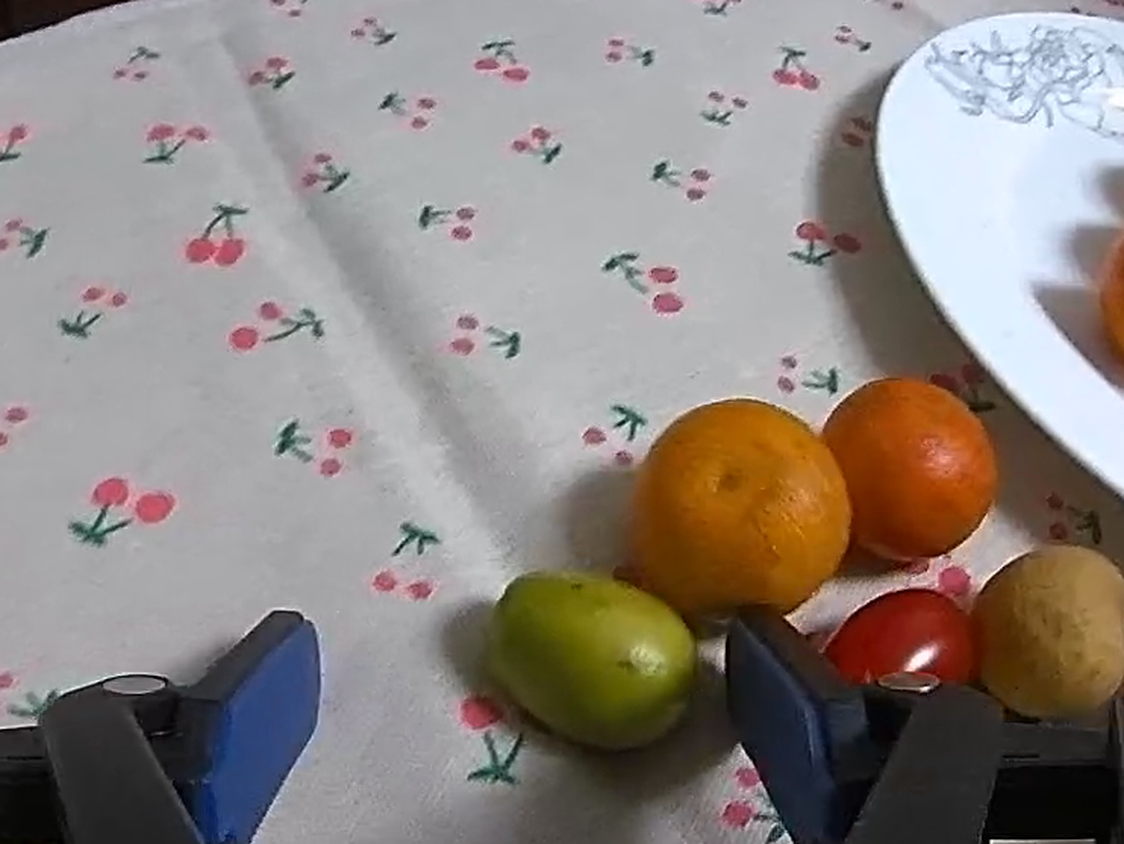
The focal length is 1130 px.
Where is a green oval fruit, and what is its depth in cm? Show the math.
Position in the image: (582, 650)
Opposite edges: (492, 627), (691, 693)
Span in the image = √((691 − 492)² + (693 − 627)²) = 210 px
Real span ≈ 3.0 cm
Distance = focal length × real span / span in the image = 1130 × 3.0 / 210 = 16.1 cm
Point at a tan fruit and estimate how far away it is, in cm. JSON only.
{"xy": [1053, 623], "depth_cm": 15.7}
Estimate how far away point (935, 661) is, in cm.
15.9
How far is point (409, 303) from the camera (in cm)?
22.1
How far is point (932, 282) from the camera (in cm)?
21.3
